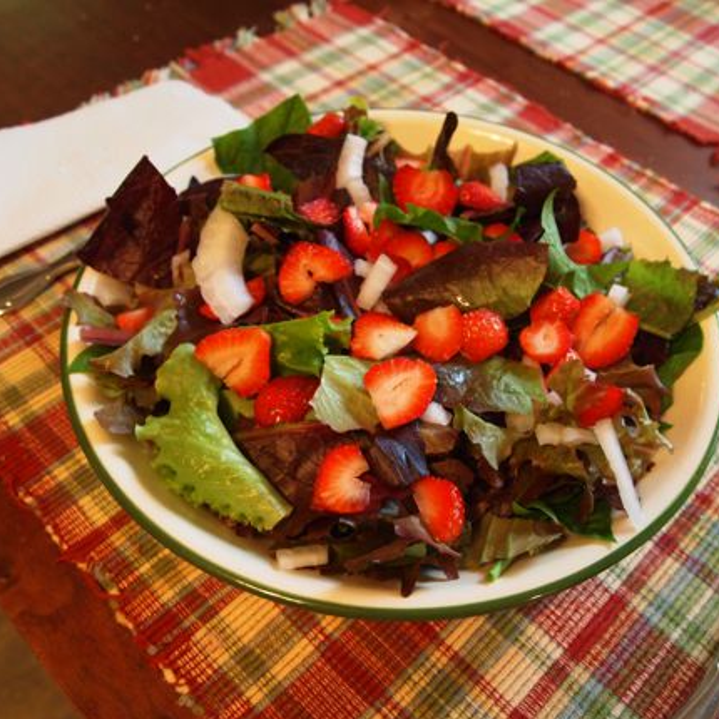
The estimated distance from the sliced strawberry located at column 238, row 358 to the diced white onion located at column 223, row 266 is 2.0in.
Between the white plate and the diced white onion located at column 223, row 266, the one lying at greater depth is the diced white onion.
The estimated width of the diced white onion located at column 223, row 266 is 0.8in.
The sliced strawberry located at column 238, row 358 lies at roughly 16.4in from the camera.
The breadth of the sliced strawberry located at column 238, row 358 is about 1.2in.
